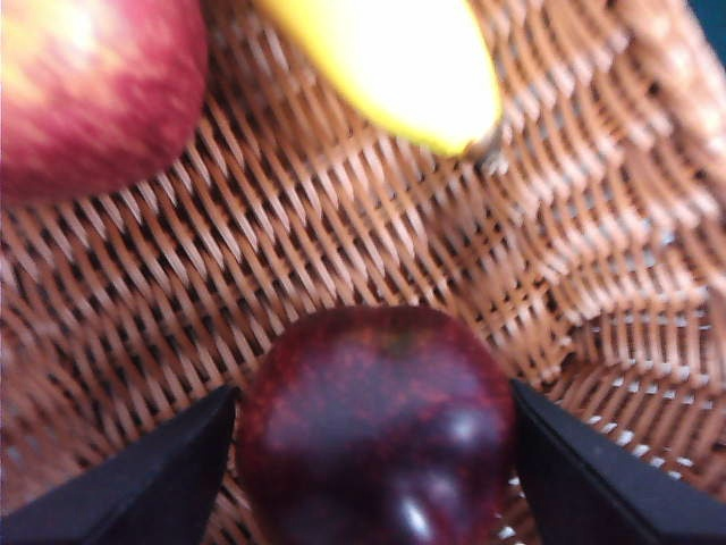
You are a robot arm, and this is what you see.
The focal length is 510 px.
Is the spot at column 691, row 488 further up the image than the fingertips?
nope
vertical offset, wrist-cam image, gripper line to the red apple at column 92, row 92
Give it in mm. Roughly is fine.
up 69
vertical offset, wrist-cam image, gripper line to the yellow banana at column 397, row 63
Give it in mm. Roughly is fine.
up 74
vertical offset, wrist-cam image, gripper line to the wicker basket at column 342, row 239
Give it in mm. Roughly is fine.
up 27
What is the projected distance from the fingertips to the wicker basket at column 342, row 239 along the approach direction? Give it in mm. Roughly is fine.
40
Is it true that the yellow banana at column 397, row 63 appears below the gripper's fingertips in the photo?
nope
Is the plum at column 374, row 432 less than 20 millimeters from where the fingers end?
nope
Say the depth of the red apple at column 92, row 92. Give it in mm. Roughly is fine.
88
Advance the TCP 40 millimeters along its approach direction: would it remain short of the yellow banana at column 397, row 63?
nope
